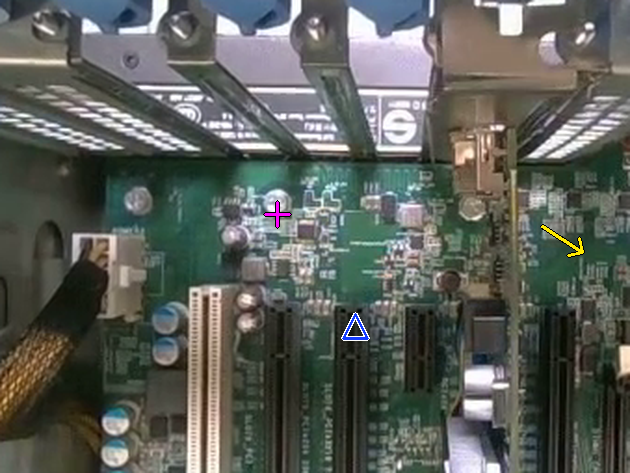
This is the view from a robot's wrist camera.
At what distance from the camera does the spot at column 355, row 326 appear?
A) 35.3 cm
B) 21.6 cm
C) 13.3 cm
B
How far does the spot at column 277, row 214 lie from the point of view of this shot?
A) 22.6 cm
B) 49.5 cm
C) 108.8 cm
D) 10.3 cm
A
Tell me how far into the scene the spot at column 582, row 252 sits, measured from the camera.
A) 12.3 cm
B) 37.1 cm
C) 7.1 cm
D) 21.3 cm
D
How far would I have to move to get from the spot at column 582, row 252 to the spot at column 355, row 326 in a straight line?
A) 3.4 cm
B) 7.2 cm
B
